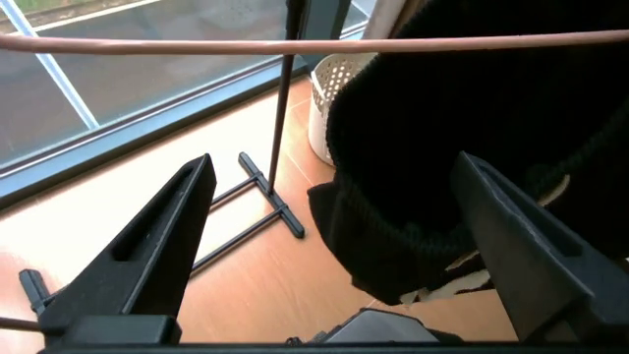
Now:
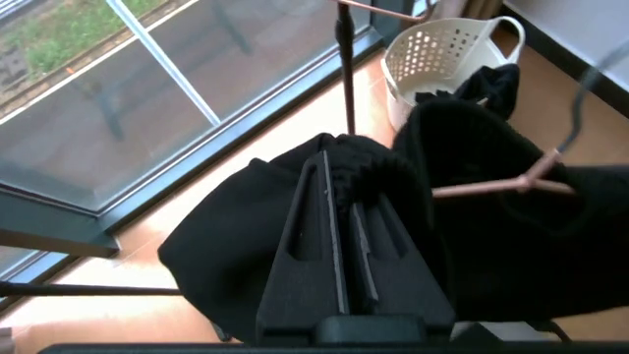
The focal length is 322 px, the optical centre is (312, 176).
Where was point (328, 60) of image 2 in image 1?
[251, 76]
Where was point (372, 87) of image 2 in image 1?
[293, 108]
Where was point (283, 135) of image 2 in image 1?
[194, 143]
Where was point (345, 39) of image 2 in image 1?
[296, 5]
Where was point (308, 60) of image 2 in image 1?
[229, 72]
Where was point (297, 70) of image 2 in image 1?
[216, 79]
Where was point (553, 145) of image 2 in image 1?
hidden
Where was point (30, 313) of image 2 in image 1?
out of view
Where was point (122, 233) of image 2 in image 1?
out of view
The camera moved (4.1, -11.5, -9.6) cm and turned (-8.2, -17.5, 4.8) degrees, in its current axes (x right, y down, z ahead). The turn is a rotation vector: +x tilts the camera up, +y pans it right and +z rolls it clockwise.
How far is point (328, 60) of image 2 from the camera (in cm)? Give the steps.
Match in image 1: (251, 76)
Lens distortion: small
Corrected for the turn = (251, 76) rotated by (8.2, 17.5, -4.8) degrees = (339, 26)
Shift in y = 26 − 60 = -34 px
Pixels from centre = 26 − 176 = -150 px
Depth = (focal length × move down − pixels from centre × move ahead) / shift = (322 × (-11.5) − (-150) × (-9.6)) / (-34) = (-3703 − 1440) / (-34) = -5143 / (-34) = 151.3 cm
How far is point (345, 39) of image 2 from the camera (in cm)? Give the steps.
Match in image 1: (296, 5)
Lens distortion: small
Corrected for the turn = (296, 5) rotated by (8.2, 17.5, -4.8) degrees = (381, -67)
Shift in y = -67 − 39 = -106 px
Pixels from centre = -67 − 176 = -243 px
Depth = (focal length × move down − pixels from centre × move ahead) / shift = (322 × (-11.5) − (-243) × (-9.6)) / (-106) = (-3703 − 2332.8) / (-106) = -6035.8 / (-106) = 56.9 cm
